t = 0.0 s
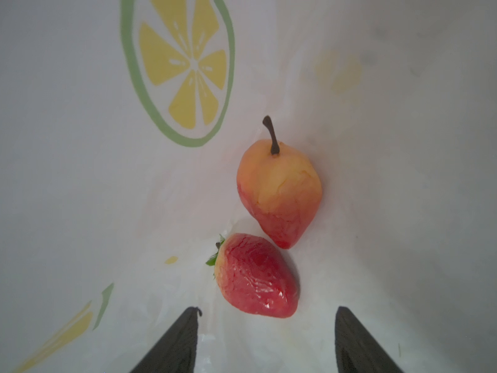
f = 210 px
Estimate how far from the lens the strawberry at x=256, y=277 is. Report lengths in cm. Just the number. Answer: 13.3
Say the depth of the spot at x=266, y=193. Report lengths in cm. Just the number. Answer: 11.1
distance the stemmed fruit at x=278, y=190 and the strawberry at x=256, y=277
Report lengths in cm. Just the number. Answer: 6.0
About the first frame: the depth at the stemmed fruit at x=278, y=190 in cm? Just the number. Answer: 10.9
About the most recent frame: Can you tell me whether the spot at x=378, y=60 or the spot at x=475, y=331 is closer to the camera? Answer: spot at x=475, y=331
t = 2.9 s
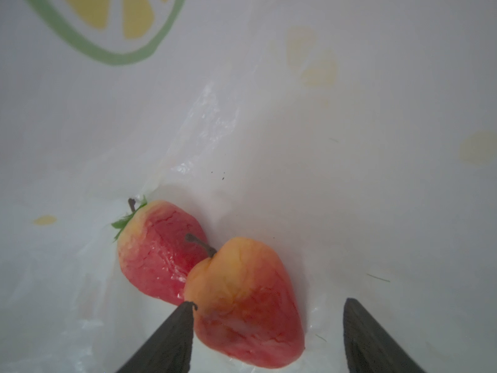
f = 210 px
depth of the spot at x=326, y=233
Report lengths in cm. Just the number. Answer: 11.8
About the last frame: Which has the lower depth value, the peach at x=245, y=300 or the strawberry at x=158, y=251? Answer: peach
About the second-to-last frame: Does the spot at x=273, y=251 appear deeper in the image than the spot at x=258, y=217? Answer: Yep.
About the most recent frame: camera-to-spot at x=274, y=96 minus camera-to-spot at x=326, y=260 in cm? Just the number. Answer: 2.6
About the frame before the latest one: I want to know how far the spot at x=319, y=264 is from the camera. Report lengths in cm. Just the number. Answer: 13.6
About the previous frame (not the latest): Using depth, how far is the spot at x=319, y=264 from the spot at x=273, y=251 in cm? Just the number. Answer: 3.1
